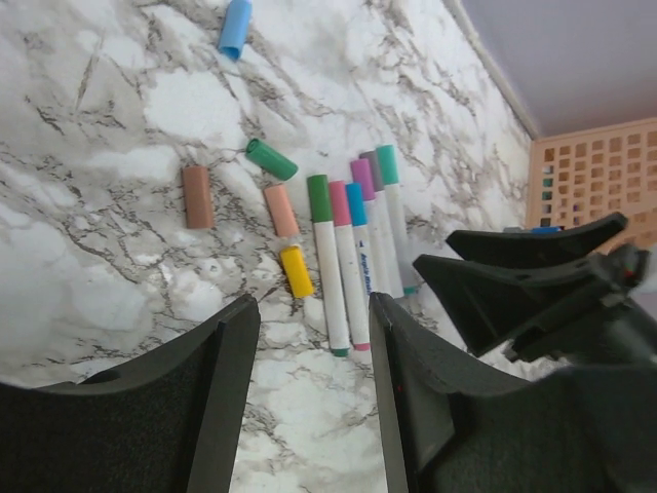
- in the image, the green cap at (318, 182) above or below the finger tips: above
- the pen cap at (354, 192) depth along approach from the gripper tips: 13.1 cm
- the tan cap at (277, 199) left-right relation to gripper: left
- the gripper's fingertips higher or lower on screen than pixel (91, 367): higher
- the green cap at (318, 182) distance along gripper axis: 11.8 cm
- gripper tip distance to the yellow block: 9.4 cm
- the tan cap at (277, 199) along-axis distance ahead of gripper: 9.1 cm
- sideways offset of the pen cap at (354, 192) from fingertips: 2.4 cm to the right
